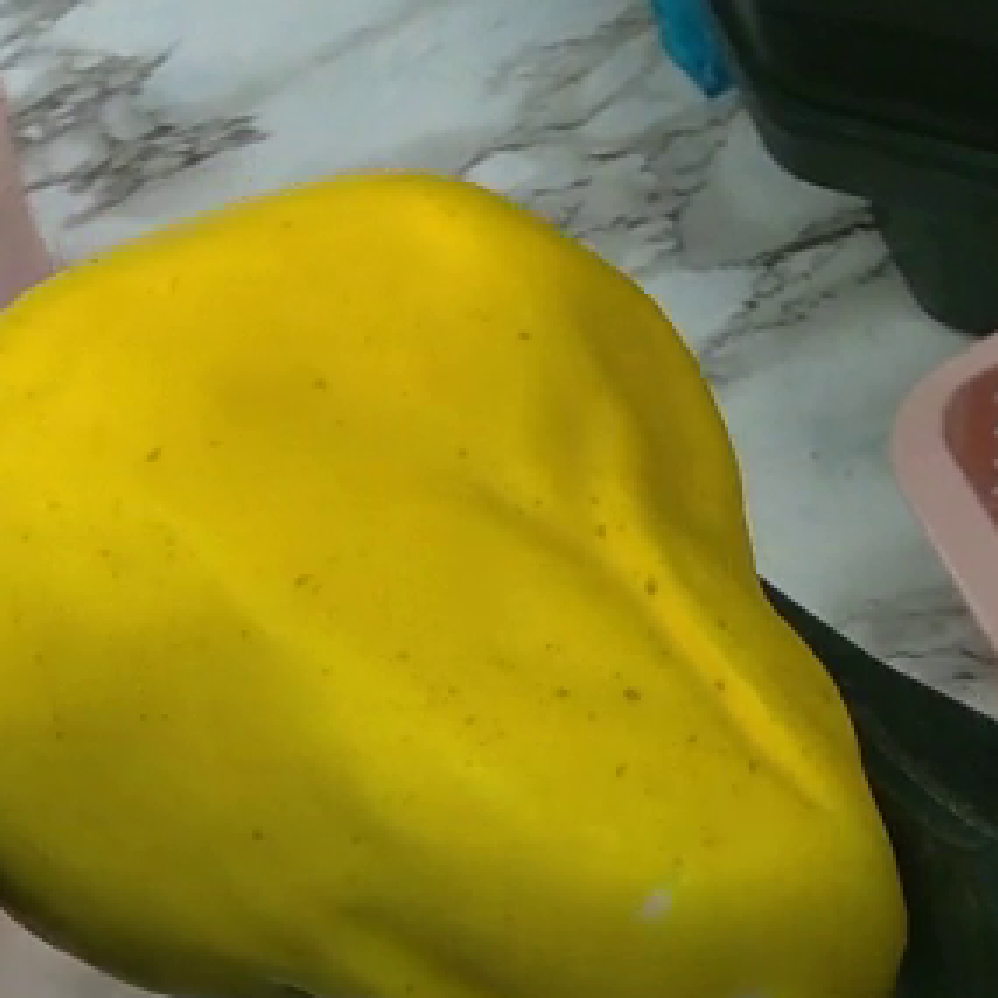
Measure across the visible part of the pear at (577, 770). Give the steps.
Real size: about 5.1 cm
Edge pixels: (162, 993), (807, 647)
Apparent size = sqrt((807 - 162)^2 + (993 - 647)^2) = 732 px
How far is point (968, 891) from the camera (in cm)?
7.6
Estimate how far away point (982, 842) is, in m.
0.074
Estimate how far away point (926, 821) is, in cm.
8.1
